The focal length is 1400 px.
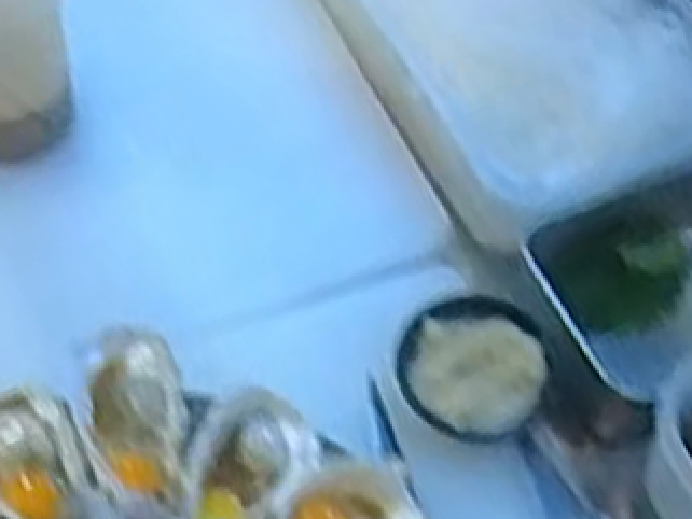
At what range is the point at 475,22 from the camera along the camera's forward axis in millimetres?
739

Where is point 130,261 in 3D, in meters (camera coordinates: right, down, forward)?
(-0.130, 0.001, 0.839)

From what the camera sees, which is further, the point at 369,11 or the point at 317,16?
the point at 317,16

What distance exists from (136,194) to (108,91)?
0.220 feet

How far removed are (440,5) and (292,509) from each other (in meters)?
0.310

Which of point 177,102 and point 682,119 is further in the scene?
point 177,102

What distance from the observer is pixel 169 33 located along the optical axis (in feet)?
2.823

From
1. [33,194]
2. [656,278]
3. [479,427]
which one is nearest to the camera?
[479,427]

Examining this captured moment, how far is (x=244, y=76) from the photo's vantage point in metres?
0.852

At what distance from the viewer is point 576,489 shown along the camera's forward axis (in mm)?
688

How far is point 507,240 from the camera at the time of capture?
2.279 ft

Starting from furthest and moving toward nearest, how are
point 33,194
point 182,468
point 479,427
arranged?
point 33,194 → point 479,427 → point 182,468

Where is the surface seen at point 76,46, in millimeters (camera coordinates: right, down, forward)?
(-163, -129, 839)

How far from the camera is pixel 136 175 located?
2.740ft

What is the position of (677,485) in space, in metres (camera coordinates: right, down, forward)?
(0.146, 0.099, 0.619)

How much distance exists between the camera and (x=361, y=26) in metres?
0.768

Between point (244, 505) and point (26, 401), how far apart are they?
103 mm

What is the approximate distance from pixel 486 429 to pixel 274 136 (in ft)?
0.855

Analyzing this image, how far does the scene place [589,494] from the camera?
686mm

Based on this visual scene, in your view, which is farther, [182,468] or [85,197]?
[85,197]

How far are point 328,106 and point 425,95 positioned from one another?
0.117m

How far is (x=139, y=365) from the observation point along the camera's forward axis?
58.6 cm

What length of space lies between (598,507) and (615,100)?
0.669ft
